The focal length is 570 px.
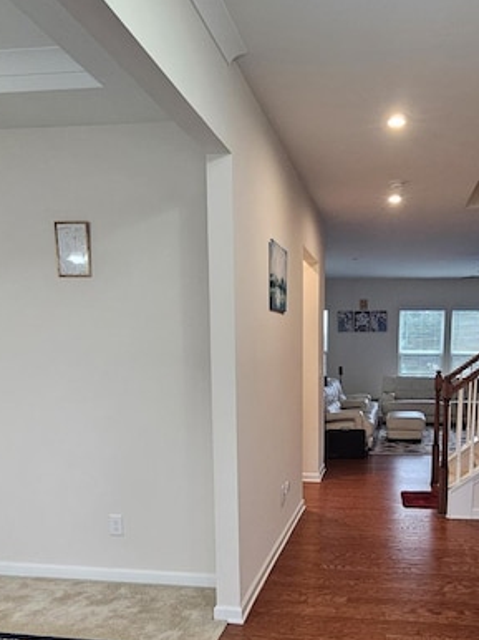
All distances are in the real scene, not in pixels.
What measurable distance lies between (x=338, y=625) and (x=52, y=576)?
1.72 metres

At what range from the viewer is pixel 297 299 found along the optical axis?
4.45 metres

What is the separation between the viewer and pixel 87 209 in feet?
10.8

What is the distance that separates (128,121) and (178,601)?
2429mm

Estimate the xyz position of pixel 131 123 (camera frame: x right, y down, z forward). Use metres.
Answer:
(-0.49, -0.90, 3.23)

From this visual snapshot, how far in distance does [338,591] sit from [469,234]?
14.9ft

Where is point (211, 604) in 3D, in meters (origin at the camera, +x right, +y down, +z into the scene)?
(-0.15, 1.48, 2.79)

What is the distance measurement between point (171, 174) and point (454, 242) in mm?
4573

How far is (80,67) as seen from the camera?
2737mm

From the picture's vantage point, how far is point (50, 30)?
2.24m

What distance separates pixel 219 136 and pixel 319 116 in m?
0.98

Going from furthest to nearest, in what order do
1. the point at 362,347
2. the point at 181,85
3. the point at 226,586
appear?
the point at 362,347 → the point at 226,586 → the point at 181,85

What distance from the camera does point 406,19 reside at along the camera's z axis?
235 cm

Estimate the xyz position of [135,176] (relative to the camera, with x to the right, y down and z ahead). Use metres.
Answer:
(-0.49, -0.66, 3.22)

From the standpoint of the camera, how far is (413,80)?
9.21 feet

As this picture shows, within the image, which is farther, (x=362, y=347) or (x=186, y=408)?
(x=362, y=347)

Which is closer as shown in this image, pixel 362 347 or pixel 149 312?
pixel 149 312

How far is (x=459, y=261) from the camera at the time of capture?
814cm

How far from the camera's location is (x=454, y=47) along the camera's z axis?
2.52m

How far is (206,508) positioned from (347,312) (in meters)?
7.81

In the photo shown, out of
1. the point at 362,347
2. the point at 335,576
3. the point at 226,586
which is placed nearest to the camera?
the point at 226,586

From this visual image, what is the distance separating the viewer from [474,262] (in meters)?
8.30

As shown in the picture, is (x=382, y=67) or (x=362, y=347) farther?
(x=362, y=347)
